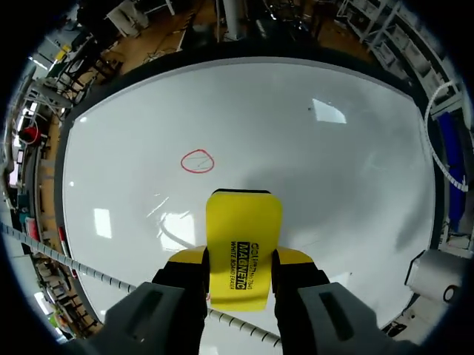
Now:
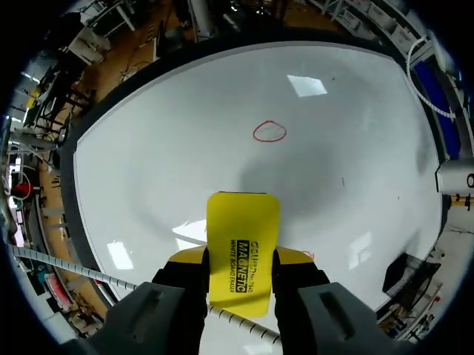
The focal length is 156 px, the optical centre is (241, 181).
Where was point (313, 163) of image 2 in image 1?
hidden
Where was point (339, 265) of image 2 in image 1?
[242, 314]
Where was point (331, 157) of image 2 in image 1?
hidden
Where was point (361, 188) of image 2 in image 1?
hidden
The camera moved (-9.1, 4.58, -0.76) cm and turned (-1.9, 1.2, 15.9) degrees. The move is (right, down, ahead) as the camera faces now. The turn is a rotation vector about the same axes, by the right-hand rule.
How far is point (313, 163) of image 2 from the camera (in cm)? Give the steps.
In image 1: hidden, so can't triangulate
Depth: about 16.8 cm
